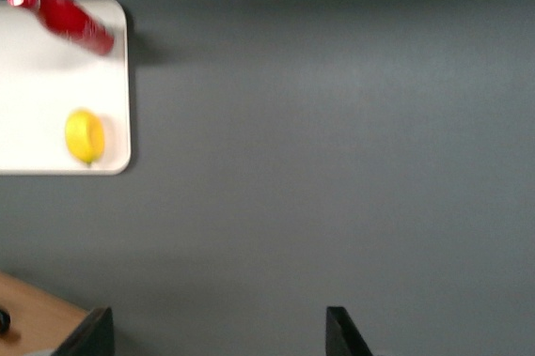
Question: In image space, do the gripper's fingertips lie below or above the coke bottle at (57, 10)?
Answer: below

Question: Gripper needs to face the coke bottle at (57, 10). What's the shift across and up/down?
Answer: 20.8 centimetres left and 23.0 centimetres up

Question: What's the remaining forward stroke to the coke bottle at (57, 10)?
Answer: approximately 30.5 centimetres

